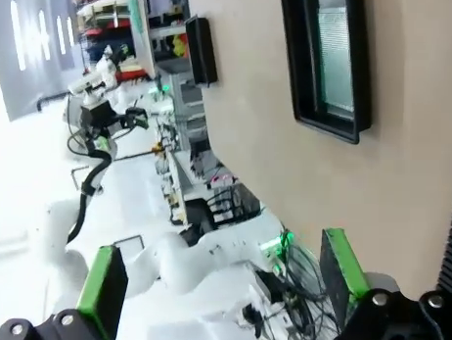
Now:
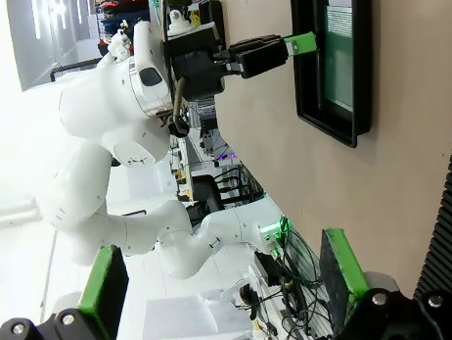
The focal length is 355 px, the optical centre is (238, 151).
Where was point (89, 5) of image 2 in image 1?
[72, 35]
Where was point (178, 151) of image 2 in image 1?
[169, 175]
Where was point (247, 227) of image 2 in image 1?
[246, 245]
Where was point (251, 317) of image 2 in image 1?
[256, 336]
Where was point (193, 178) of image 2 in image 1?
[185, 202]
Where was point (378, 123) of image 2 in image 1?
[379, 121]
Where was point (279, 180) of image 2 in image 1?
[278, 192]
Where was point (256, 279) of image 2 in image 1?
[259, 298]
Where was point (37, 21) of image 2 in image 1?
[21, 51]
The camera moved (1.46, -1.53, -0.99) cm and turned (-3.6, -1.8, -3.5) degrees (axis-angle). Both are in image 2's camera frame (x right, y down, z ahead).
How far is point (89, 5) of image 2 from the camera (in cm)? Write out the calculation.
Match in image 1: (72, 35)
Lens distortion: too large to triangulate
Depth by eye ≈ 741.1 cm
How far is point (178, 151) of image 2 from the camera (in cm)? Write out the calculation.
Match in image 1: (169, 175)
Lens distortion: small
Without the rotation = (169, 175) rotated by (3.6, 1.8, 3.5) degrees = (180, 149)
Disparity in x = 180 − 178 = 2 px, too small to triangulate
Depth by eye ≈ 277.0 cm
